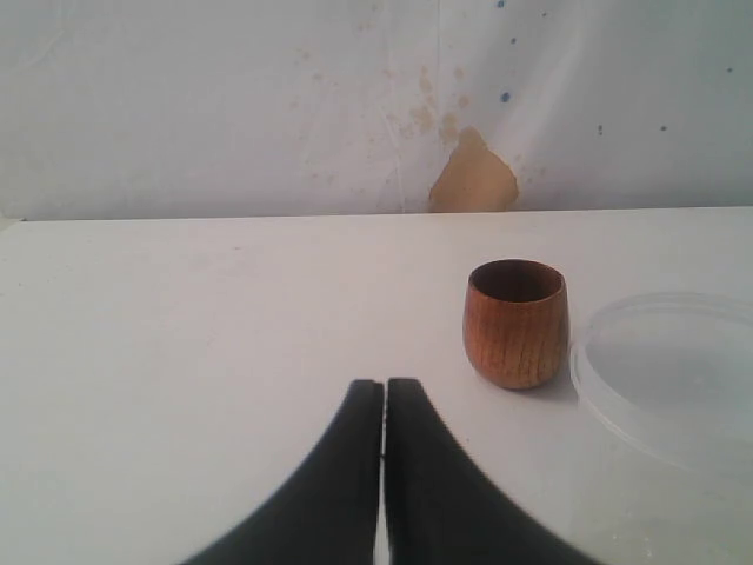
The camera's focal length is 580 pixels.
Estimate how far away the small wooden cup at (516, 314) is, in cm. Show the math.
True size: about 9.4 cm
Opposite edges: (516, 259), (516, 389)
Size in pixels = 389 - 259 = 130 px
Distance from the camera = focal length * true size / size in pixels = 580 * 9.4 / 130 = 41.9 cm
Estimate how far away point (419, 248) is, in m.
0.65
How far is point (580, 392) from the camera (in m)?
0.41
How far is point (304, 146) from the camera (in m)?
0.74
